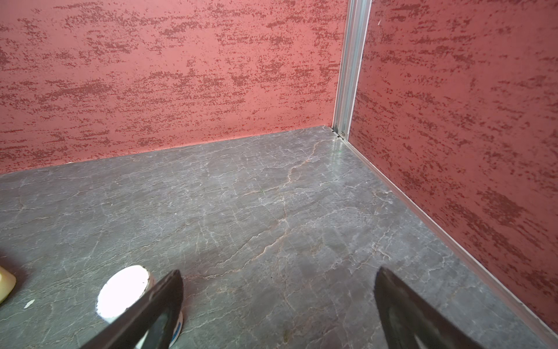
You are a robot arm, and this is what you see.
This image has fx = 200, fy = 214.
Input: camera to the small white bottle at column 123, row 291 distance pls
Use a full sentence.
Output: From where the picture was taken, the small white bottle at column 123, row 291 is about 0.131 meters away.
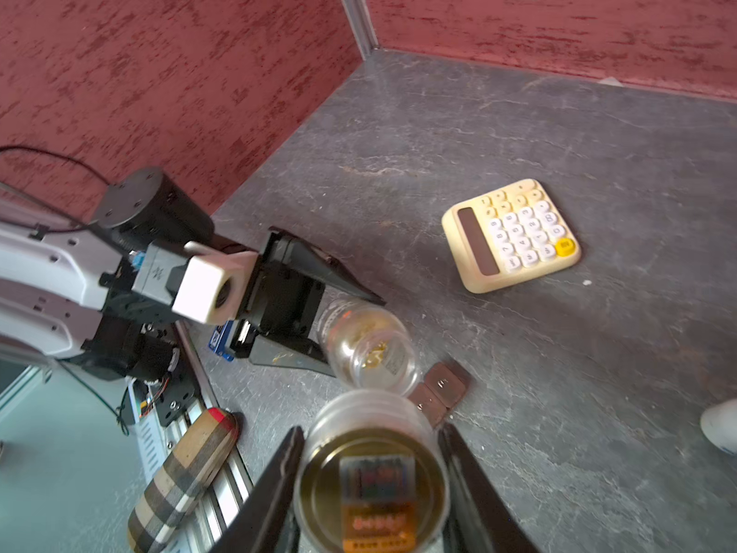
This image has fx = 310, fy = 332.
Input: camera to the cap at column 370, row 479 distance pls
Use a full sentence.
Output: From where the picture was taken, the cap at column 370, row 479 is about 0.079 meters away.
